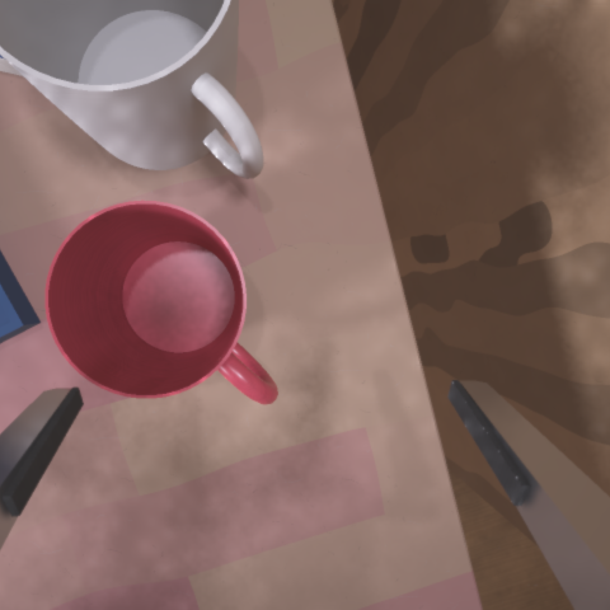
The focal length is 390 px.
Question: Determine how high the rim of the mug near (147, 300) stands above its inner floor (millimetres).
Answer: 77

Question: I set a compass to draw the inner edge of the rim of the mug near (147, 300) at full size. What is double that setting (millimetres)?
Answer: 76

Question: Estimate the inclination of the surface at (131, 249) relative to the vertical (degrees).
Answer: 8

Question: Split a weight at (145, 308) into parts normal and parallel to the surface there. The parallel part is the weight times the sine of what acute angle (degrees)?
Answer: 0

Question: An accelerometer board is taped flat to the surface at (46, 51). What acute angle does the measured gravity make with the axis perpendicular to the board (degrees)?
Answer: 88

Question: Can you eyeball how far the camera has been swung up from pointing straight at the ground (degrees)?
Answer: 9

